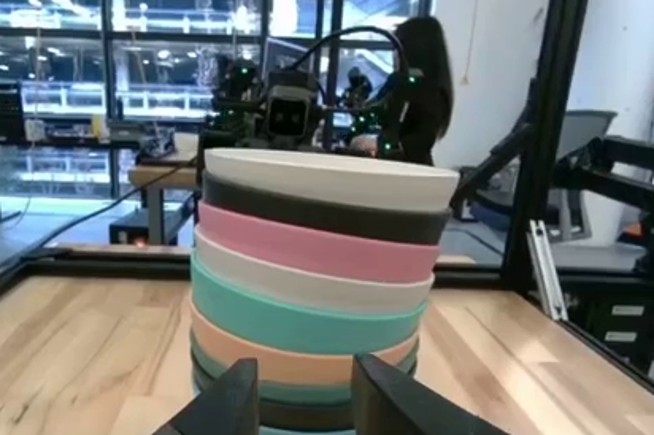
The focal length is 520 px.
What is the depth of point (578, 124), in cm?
294.6
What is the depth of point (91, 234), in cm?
425.3
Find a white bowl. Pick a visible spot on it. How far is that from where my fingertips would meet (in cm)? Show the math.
Where the fingertips would meet: at (303, 379), depth ≈ 11.0 cm
White bowl: at (362, 181), depth ≈ 23.0 cm
Ahead = object depth - fingertip depth = 23.0 - 11.0 = 12.0 cm
Right of the fingertips ≈ 3.8 cm
Down from the fingertips ≈ -6.7 cm
Total distance = √(ahead² + right² + down²) = √(12.0² + 3.8² + (-6.7)²) = 14.3 cm
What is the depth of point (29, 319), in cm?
61.3
